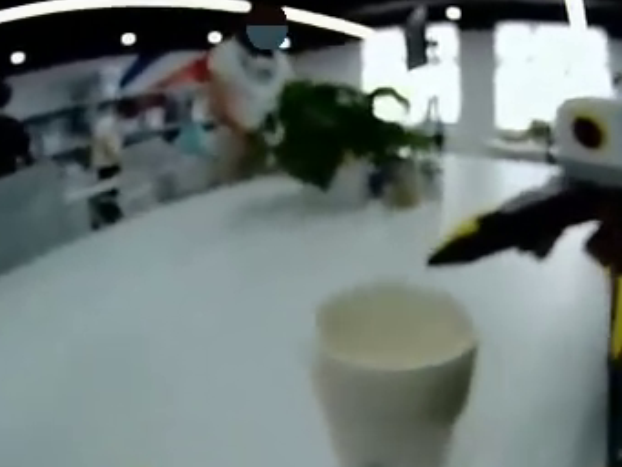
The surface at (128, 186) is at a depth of 8.5 ft.
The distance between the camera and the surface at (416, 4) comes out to 14.4 ft.
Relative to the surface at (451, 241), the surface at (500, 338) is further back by 0.2 ft.
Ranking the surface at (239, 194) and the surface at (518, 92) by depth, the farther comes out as the surface at (518, 92).
